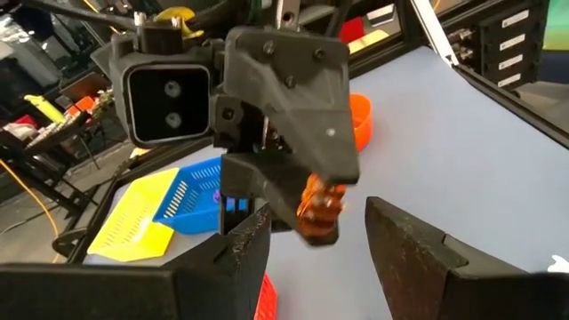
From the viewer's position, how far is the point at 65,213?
2779 mm

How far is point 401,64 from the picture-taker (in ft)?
1.764

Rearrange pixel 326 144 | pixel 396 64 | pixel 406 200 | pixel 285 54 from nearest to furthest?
1. pixel 326 144
2. pixel 285 54
3. pixel 406 200
4. pixel 396 64

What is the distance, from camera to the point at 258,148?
0.165m

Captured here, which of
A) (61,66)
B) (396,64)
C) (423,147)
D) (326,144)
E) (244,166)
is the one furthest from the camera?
(61,66)

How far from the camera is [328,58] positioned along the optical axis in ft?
0.440

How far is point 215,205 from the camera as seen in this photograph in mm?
473

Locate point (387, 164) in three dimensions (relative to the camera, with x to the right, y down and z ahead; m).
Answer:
(0.133, 0.002, 0.382)

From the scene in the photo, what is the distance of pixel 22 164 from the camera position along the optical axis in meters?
1.948

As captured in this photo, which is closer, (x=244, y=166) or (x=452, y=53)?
(x=244, y=166)

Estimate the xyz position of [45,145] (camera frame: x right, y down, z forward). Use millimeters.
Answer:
(-1575, -114, 1859)

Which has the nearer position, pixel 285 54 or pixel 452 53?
pixel 285 54

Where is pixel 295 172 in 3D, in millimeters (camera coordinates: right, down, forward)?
(4, 5, 139)

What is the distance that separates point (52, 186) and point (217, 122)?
3.444 m

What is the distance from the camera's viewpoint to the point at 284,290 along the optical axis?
1.036 ft

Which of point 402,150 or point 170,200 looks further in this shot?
point 170,200

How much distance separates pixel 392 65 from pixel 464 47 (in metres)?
0.164

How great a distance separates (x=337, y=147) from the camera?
0.101 meters

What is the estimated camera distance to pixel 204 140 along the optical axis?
0.633 meters

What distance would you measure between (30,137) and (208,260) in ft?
8.600

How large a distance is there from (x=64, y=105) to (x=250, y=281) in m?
2.602

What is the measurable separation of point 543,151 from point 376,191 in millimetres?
177

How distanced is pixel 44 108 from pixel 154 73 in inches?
99.61
